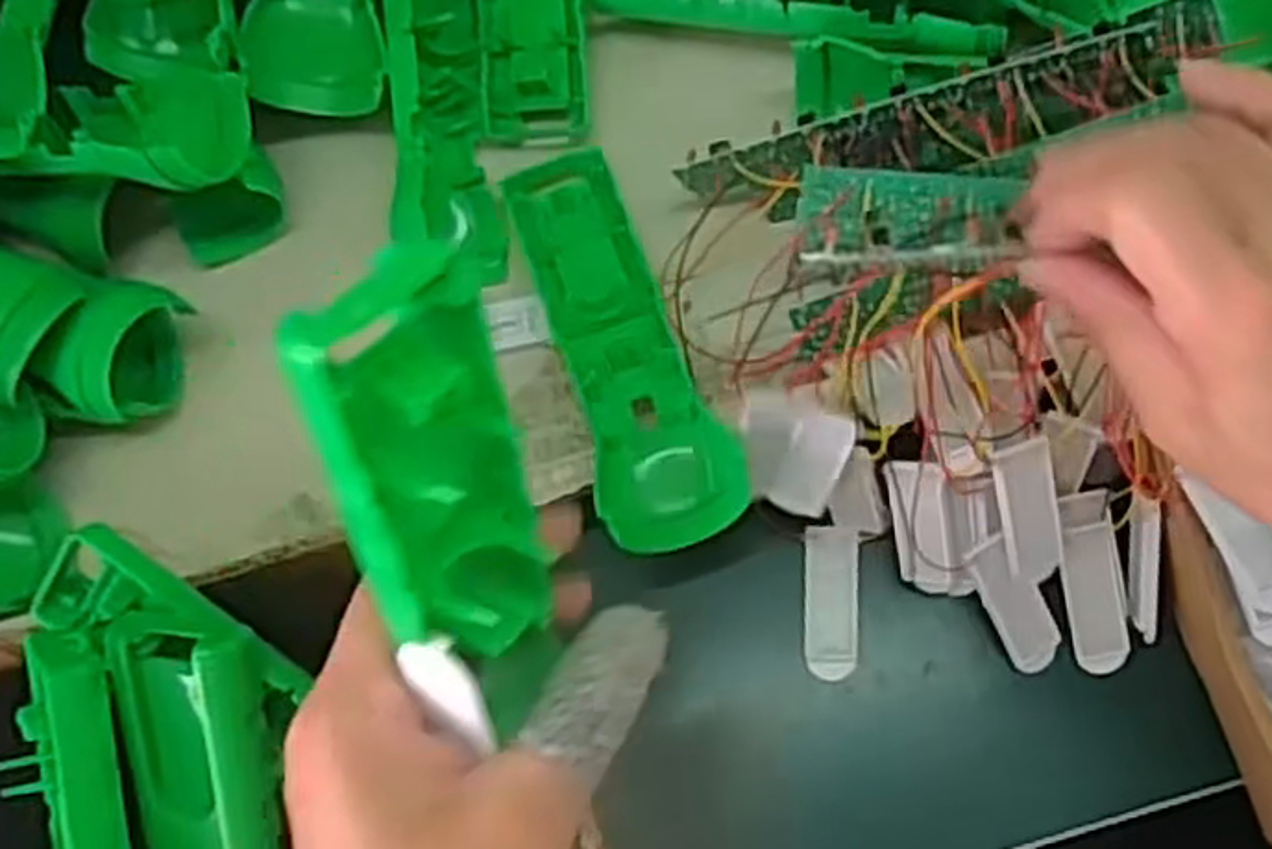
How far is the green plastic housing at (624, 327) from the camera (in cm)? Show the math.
Edges: (564, 153), (695, 546)
Physical span ≈ 15.3 cm
Apparent span = √((695 - 564)² + (546 - 153)²) = 414 px
Focal length ≈ 1240 px
Depth = focal length · physical span / apparent span = 1240 · 15.3 / 414 = 45.8 cm
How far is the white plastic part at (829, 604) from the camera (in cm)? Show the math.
Edges: (831, 525), (831, 683)
Physical span ≈ 6.2 cm
Apparent span = 683 - 525 = 158 px
Depth = focal length · physical span / apparent span = 1240 · 6.2 / 158 = 48.7 cm
